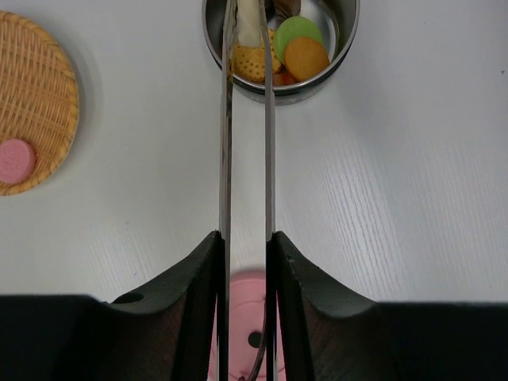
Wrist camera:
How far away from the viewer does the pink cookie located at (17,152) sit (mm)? About 300 mm.
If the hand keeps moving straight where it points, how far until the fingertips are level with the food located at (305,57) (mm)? About 171 mm.
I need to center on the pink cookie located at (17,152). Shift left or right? Left.
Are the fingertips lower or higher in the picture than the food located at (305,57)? Lower.
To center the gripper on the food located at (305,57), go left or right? Right.
